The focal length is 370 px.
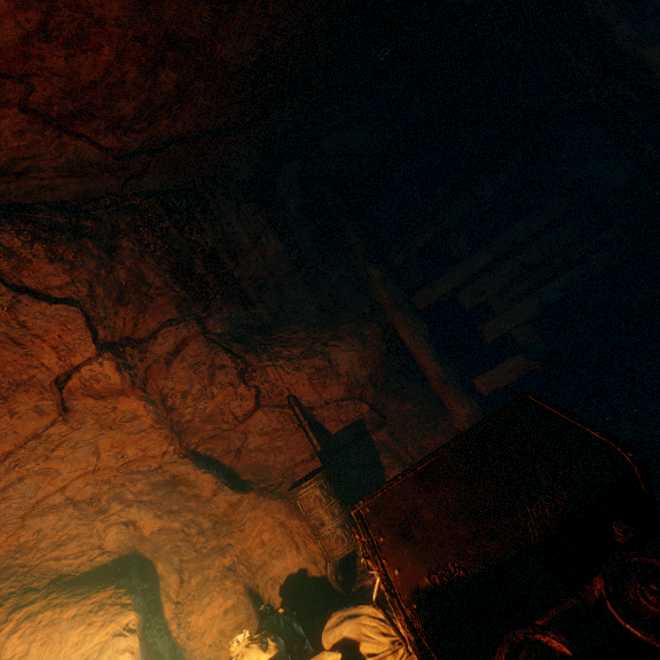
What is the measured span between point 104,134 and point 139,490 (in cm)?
405

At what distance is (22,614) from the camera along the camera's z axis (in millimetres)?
3210

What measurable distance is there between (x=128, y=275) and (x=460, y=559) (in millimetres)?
4531

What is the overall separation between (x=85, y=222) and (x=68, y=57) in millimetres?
1781

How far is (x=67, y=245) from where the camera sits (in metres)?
3.95

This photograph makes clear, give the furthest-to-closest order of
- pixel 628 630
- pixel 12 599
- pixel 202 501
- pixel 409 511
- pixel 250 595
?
1. pixel 202 501
2. pixel 250 595
3. pixel 12 599
4. pixel 409 511
5. pixel 628 630

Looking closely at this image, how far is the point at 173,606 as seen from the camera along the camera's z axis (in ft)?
13.2

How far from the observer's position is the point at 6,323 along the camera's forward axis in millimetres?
3727

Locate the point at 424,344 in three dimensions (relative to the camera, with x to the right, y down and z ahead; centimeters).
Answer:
(124, 17, 477)

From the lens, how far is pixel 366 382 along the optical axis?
5606 mm

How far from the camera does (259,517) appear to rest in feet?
15.9

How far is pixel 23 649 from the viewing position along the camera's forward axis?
9.86ft

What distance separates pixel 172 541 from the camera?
4.48m

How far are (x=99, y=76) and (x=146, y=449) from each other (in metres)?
4.12

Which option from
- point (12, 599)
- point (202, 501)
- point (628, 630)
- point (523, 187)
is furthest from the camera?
point (523, 187)

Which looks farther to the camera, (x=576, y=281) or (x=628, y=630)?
(x=576, y=281)

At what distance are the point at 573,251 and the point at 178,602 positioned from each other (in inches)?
229

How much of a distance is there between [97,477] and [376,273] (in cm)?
425

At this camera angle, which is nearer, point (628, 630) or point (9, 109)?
point (628, 630)

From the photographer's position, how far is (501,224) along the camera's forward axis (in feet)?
19.6

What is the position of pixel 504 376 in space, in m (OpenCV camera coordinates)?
(2.18, 0.57, 4.55)

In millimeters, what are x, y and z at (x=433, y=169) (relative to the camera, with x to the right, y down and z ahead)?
(1696, -2628, 5833)

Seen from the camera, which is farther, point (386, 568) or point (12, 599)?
point (12, 599)
